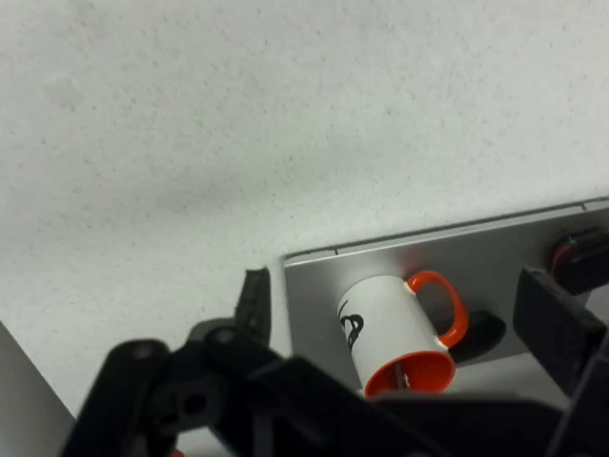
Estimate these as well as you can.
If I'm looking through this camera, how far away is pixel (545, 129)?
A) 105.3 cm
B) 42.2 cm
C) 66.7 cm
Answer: B
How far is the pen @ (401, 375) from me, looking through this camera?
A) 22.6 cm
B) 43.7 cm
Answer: B
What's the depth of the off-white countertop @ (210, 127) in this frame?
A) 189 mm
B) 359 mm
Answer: B
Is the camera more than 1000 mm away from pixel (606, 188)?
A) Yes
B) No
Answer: B
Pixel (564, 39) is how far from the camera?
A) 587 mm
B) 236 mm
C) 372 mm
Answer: C
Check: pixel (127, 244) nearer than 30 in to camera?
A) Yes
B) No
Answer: A
